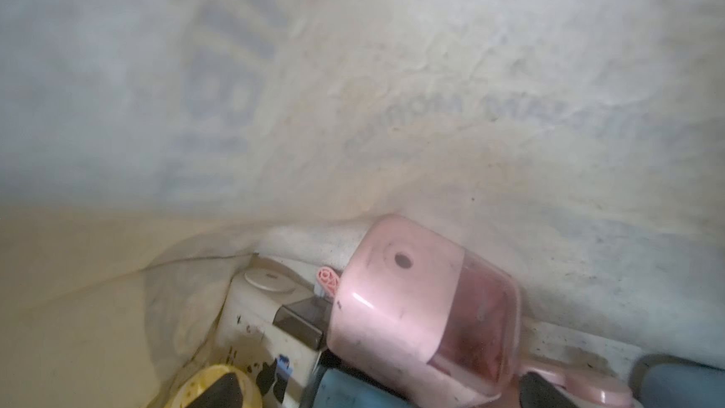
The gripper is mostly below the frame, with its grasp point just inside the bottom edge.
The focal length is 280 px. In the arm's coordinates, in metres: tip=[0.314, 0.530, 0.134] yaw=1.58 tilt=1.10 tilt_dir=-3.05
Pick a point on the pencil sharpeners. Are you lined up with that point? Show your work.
Pencil sharpeners: at (422, 322)
Where the gripper would land if lowered vertically: (396, 407)
Error right in the image: about 0.015 m
Error up in the image: about 0.023 m
Image right, in the arm's axes = (cos(yaw), sin(yaw)) = (cos(1.58), sin(1.58)) = (-0.009, 1.000)
Image up, in the arm's axes = (-sin(yaw), cos(yaw)) = (-1.000, -0.009)
Move = error right * image right + error up * image up = 0.015 * (-0.009, 1.000) + 0.023 * (-1.000, -0.009) = (-0.023, 0.015) m
Goal = tip + move = (0.314, 0.530) + (-0.023, 0.015) = (0.291, 0.545) m
Length of the move = sqrt((-0.023)^2 + 0.015^2) = 0.027 m
Lined up (within 0.02 m)? 0.027 >= 0.02, so no
